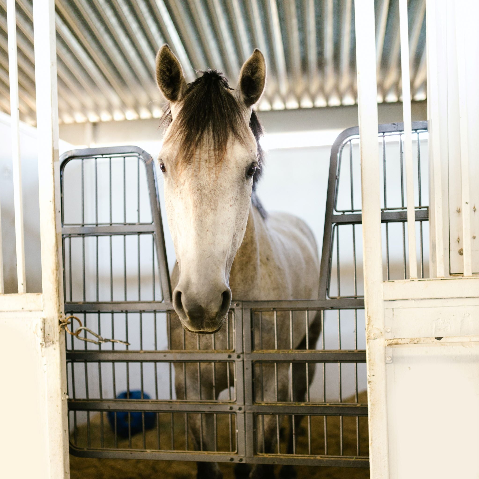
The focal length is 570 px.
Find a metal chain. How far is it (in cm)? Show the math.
Location: (87, 330)
Opposite edges: (59, 322), (129, 345)
Size in pixels = sqrt((129 - 59)^2 + (345 - 322)^2) = 74 px
Physical size: about 19.6 cm
Distance from the camera = focal length * physical size / size in pixels = 570 * 19.6 / 74 = 151.0 cm
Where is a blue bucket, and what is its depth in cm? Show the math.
Location: (132, 417)
Opposite edges: (116, 433), (149, 396)
Size in pixels = sqrt((149 - 116)^2 + (433 - 396)^2) = 50 px
Physical size: about 22.8 cm
Distance from the camera = focal length * physical size / size in pixels = 570 * 22.8 / 50 = 259.9 cm
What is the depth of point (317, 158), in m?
3.23
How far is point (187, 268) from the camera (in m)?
1.36
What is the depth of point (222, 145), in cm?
148.7
